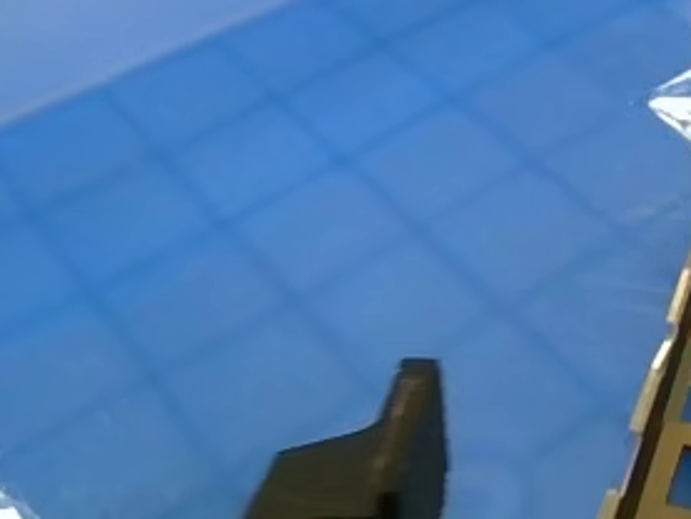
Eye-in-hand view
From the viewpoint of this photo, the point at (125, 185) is 28 cm away.
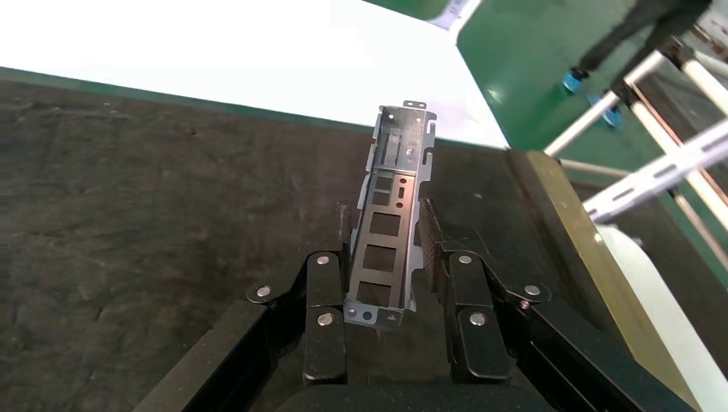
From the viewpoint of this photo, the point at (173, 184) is 20 cm away.
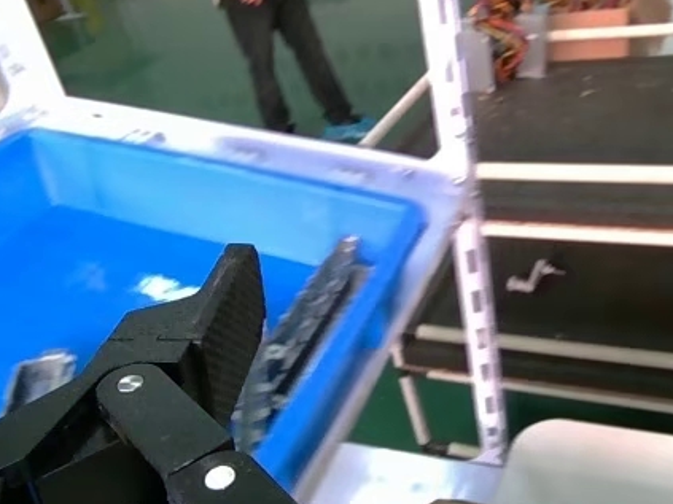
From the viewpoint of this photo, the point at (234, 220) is 58 cm away.
